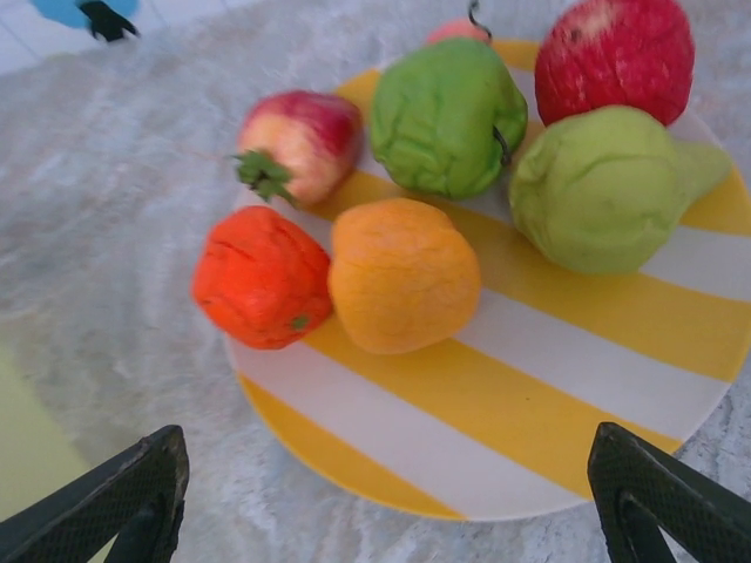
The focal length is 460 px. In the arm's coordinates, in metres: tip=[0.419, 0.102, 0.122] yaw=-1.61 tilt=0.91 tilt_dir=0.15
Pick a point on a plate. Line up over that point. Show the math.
Plate: pixel (471, 427)
Going straight down, the gripper lands at: (448, 470)
Gap right in the picture ≈ 0.009 m
Gap up in the picture ≈ 0.016 m
Picture right, in the arm's axes = (cos(yaw), sin(yaw)) = (cos(-1.61), sin(-1.61)) = (-0.039, -0.999)
Picture up, in the arm's axes = (-sin(yaw), cos(yaw)) = (0.999, -0.039)
Move = gap right × picture right + gap up × picture up = 0.009 × (-0.039, -0.999) + 0.016 × (0.999, -0.039) = (0.016, -0.010) m
New position = tip + move = (0.419, 0.102) + (0.016, -0.010) = (0.435, 0.092) m
Distance to move = √(0.016² + (-0.010)²) = 0.019 m
Lined up to begin with (within 0.02 m)? 0.019 < 0.02, so yes
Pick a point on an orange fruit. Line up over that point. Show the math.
Orange fruit: pixel (405, 284)
Going straight down, the gripper lands at: (448, 470)
Gap right in the picture ≈ -0.006 m
Gap up in the picture ≈ 0.061 m
Picture right, in the arm's axes = (cos(yaw), sin(yaw)) = (cos(-1.61), sin(-1.61)) = (-0.039, -0.999)
Picture up, in the arm's axes = (-sin(yaw), cos(yaw)) = (0.999, -0.039)
Move = gap right × picture right + gap up × picture up = -0.006 × (-0.039, -0.999) + 0.061 × (0.999, -0.039) = (0.061, 0.004) m
New position = tip + move = (0.419, 0.102) + (0.061, 0.004) = (0.480, 0.106) m
Distance to move = √(0.061² + 0.004²) = 0.061 m
Lined up to begin with (within 0.02 m)? 0.061 ≥ 0.02, so no
